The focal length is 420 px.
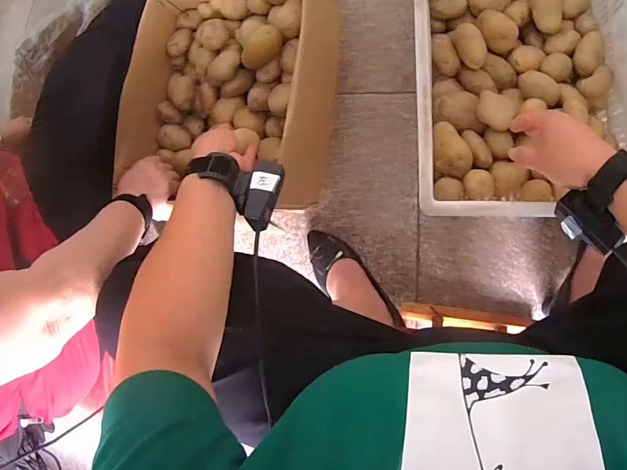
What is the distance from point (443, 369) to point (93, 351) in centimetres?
46.9

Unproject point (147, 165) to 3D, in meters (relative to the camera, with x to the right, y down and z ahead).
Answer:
(-0.258, -0.107, 0.604)

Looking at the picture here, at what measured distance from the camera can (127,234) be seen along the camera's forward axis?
50.7cm

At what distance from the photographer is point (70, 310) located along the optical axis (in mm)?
378

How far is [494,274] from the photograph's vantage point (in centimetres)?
67.3

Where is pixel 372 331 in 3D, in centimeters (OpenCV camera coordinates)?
(6.1, 10.1, 42.7)

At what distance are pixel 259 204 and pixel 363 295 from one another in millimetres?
276

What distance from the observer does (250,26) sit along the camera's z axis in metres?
0.61

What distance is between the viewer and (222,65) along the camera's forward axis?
650 mm

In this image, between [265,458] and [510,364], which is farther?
[510,364]

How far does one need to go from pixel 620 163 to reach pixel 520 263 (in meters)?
0.42

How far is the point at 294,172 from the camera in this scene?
0.63 meters

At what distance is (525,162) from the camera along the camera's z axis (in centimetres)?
38.1

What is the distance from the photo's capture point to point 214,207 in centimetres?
39.5

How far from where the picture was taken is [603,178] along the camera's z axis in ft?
0.94

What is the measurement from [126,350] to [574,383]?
1.119ft

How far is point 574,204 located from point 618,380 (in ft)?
0.56

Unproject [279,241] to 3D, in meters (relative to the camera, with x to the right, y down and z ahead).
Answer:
(-0.062, 0.011, 0.772)

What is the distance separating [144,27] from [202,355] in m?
0.58
